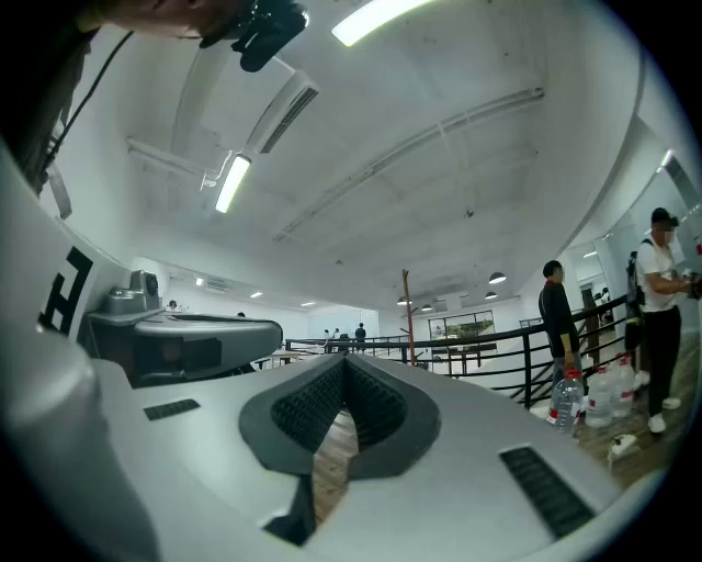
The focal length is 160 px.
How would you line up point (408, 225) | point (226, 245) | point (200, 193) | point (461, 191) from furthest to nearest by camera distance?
point (408, 225) > point (226, 245) > point (461, 191) > point (200, 193)

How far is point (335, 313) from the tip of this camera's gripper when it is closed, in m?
6.041

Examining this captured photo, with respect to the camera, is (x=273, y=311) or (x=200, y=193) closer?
(x=200, y=193)

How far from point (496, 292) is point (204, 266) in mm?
9140

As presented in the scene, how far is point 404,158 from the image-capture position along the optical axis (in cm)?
201.7

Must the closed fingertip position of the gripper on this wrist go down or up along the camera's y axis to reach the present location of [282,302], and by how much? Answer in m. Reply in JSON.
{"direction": "down", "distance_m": 0.888}

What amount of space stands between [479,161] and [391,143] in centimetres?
168.7

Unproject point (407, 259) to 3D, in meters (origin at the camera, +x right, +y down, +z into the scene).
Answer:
(2.011, -0.516, 5.293)

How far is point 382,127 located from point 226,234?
3.510 meters

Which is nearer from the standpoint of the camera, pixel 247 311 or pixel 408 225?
pixel 408 225

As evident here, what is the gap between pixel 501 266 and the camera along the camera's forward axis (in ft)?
15.298

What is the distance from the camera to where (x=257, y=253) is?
11.898ft

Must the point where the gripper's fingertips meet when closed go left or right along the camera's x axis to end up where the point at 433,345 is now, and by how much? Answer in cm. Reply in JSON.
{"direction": "right", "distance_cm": 105.7}

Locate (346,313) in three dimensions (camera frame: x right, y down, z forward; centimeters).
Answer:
(-1.8, 139.8, 599.4)

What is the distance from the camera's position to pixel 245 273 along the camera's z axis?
3368 mm

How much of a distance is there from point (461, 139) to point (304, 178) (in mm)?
2501

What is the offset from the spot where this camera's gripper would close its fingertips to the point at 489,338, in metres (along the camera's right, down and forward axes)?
(1.561, 0.636, 1.307)

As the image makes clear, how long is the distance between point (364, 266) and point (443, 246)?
260.2cm

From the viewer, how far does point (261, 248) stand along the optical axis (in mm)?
3716

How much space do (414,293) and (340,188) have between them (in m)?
5.855

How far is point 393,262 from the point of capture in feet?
18.109

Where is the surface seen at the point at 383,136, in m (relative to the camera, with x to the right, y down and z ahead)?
(0.480, -1.806, 1.776)

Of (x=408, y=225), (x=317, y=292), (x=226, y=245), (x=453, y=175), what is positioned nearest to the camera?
(x=453, y=175)

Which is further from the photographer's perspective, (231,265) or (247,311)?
(247,311)

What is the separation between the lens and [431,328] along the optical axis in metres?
6.142

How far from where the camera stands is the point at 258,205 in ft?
9.462

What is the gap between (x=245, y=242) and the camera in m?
3.421
